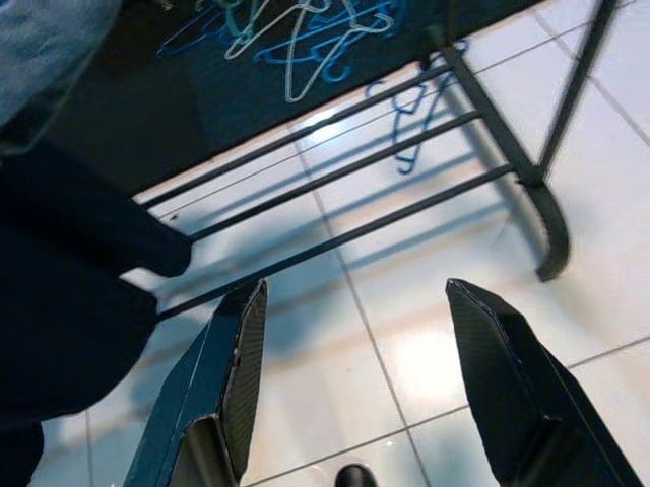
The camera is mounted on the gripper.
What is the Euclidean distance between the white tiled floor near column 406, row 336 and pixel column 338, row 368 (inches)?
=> 4.6 inches.
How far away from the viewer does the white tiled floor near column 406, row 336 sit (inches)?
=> 24.8 inches.
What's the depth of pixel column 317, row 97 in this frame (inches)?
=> 34.3 inches.
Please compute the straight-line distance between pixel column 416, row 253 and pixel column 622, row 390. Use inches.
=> 12.9 inches.
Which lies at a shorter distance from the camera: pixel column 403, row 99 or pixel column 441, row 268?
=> Pixel column 441, row 268.
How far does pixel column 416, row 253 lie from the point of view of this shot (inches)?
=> 26.7 inches.
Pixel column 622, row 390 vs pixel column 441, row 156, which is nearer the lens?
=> Pixel column 622, row 390.
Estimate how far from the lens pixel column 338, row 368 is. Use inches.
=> 25.0 inches.
